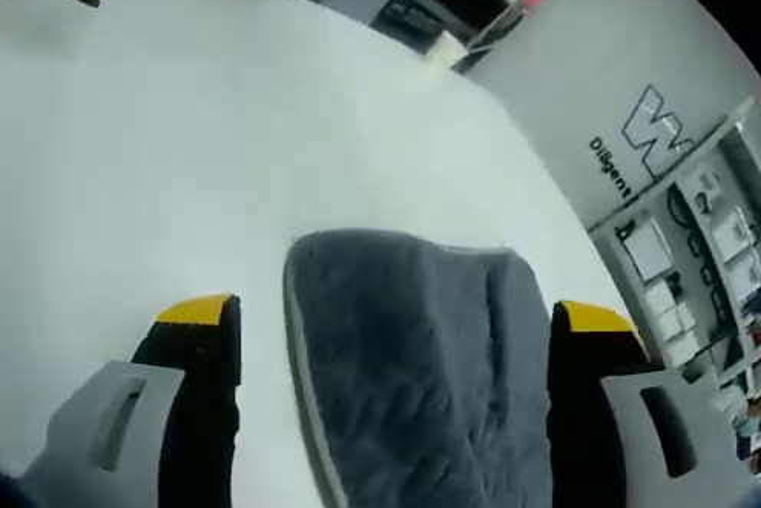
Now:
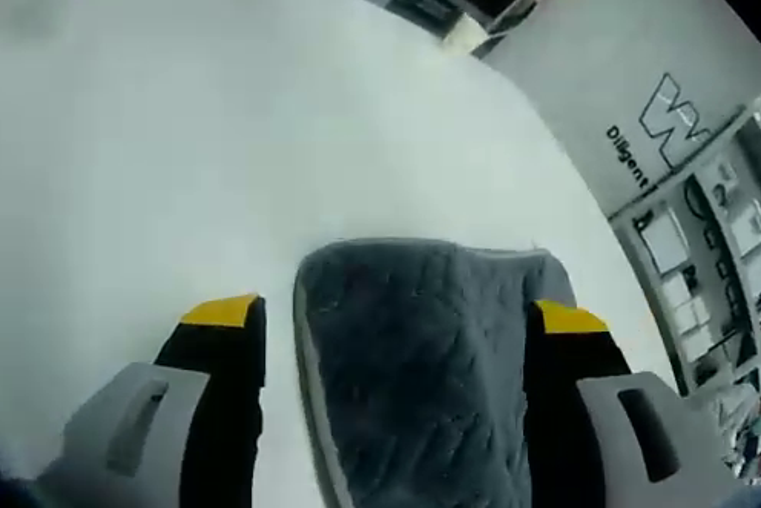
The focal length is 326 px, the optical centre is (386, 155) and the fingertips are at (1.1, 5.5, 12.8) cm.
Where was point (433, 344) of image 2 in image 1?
[404, 329]
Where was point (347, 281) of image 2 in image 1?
[325, 268]
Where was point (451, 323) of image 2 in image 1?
[420, 309]
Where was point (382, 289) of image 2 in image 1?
[358, 275]
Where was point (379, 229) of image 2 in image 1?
[357, 222]
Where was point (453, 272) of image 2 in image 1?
[421, 264]
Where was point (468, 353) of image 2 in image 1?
[431, 331]
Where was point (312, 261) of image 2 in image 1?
[299, 246]
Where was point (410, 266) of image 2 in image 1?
[384, 255]
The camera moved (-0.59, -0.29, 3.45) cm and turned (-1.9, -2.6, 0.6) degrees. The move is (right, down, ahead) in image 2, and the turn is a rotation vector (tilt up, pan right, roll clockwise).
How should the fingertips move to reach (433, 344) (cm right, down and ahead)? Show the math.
Same point in image 1: (404, 329)
Lens distortion: too large to triangulate
Depth: about 14.2 cm
Right of the camera: about 2.3 cm
Down from the camera: about 9.5 cm
From the fingertips = (right, down, depth) - fingertips = (2.3, 9.5, 14.2) - (1.1, 5.5, 12.8) = (1.2, 4.0, 1.4) cm
Between the fingers? no
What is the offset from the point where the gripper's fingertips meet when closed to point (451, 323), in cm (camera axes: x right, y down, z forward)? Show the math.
Same point in image 1: (420, 309)
Lens distortion: too large to triangulate
Depth: about 15.5 cm
Right of the camera: about 3.5 cm
Down from the camera: about 9.0 cm
From the fingertips = (right, down, depth) - fingertips = (3.5, 9.0, 15.5) - (1.1, 5.5, 12.8) = (2.4, 3.5, 2.7) cm
Between the fingers? no
